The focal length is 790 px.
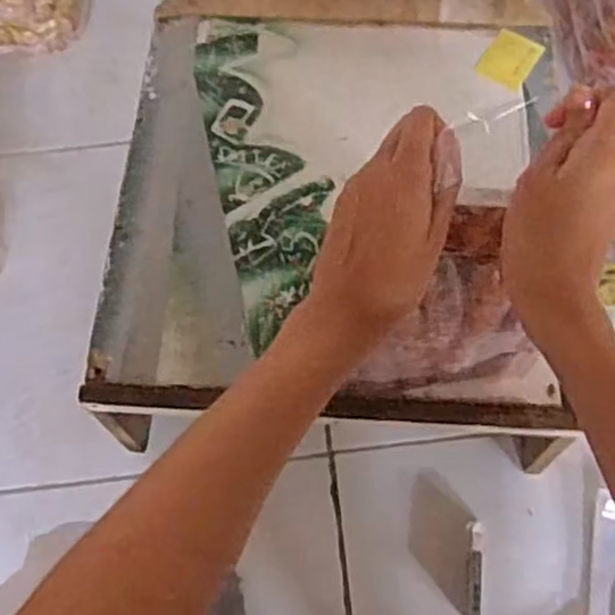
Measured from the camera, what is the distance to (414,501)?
30.10 inches

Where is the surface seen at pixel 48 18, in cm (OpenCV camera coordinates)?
(-33.0, -37.1, 97.9)

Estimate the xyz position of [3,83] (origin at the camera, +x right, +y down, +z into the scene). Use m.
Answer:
(-0.389, -0.290, 0.994)

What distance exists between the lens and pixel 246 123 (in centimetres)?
72.7

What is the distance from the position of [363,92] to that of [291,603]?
47.0 cm

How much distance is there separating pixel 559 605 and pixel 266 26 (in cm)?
60.5

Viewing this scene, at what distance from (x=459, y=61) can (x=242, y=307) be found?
1.075 feet

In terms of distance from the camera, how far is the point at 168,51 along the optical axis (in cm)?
75.5

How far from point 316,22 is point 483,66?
0.574 feet

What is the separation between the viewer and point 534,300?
377mm

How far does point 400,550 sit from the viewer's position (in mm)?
747

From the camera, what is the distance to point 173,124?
729mm

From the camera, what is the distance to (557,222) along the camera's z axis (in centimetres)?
37.1

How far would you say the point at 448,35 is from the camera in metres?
0.77

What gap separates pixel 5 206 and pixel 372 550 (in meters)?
0.56

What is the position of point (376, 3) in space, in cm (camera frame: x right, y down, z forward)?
(6.9, -30.1, 74.7)

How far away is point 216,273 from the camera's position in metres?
0.68

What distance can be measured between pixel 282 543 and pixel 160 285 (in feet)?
0.88
